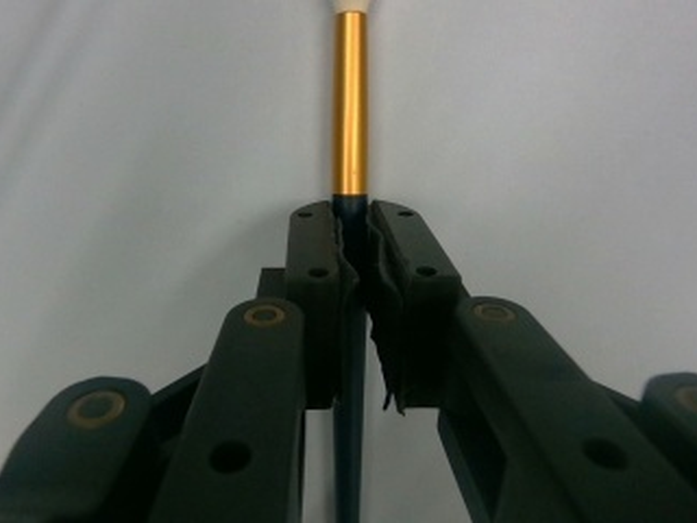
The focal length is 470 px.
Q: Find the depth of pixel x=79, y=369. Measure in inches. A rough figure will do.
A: about 4 in
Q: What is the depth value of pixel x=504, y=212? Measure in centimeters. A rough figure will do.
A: about 11 cm
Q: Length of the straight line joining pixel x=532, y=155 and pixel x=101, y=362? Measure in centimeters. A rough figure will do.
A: about 11 cm
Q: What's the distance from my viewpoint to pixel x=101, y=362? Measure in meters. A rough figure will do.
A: about 0.11 m
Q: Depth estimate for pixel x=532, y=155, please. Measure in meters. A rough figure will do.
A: about 0.11 m
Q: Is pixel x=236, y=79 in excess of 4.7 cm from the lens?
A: yes
